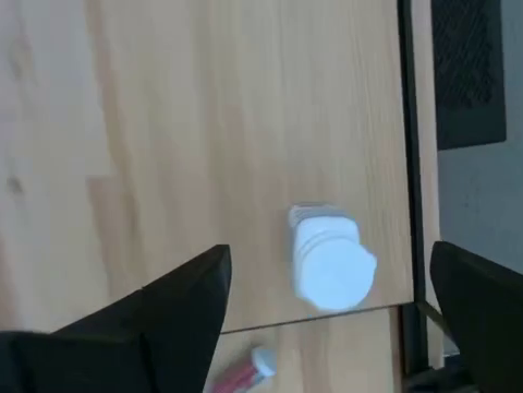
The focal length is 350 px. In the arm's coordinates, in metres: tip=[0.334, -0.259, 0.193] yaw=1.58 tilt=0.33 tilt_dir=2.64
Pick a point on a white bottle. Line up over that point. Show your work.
White bottle: at (333, 263)
Spot straight below the gripper: (279, 208)
Error right in the image ≈ 0.020 m
Error up in the image ≈ -0.021 m
Image right, in the arm's axes = (cos(yaw), sin(yaw)) = (cos(1.58), sin(1.58)) = (-0.009, 1.000)
Image up, in the arm's axes = (-sin(yaw), cos(yaw)) = (-1.000, -0.009)
Move = error right · image right + error up · image up = 0.020 · (-0.009, 1.000) + (-0.021) · (-1.000, -0.009) = (0.021, 0.020) m
New position = tip + move = (0.334, -0.259) + (0.021, 0.020) = (0.355, -0.239) m
Length of the move = √(0.021² + 0.020²) = 0.029 m
Lined up already (within 0.02 m)? 0.029 ≥ 0.02, so no
